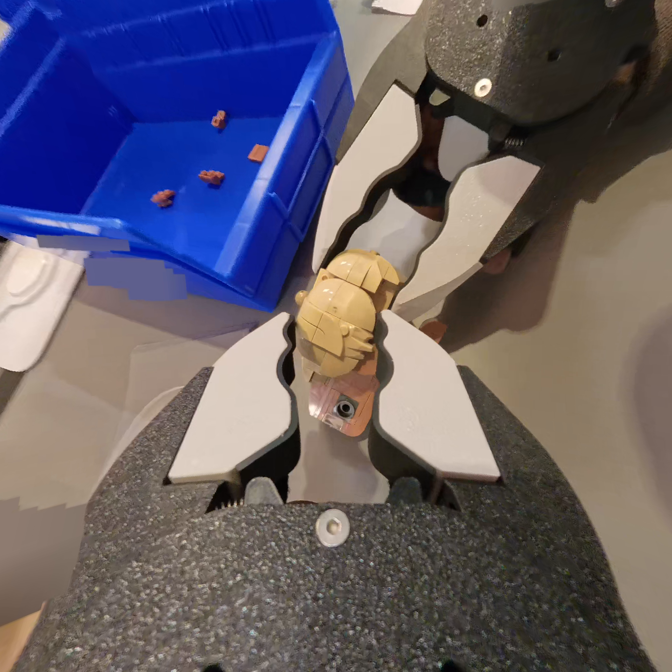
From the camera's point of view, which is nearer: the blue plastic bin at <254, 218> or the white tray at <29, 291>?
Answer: The blue plastic bin, I think.
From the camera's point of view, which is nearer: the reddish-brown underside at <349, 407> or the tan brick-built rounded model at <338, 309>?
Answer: The tan brick-built rounded model, I think.
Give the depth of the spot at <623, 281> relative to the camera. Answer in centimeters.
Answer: It's 17.2 cm away.
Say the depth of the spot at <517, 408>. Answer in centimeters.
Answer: It's about 16.8 cm away.
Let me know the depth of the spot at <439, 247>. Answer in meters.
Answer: That's 0.129 m.
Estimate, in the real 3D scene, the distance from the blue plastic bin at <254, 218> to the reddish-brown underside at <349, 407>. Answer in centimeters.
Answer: Best guess: 12.6 cm.
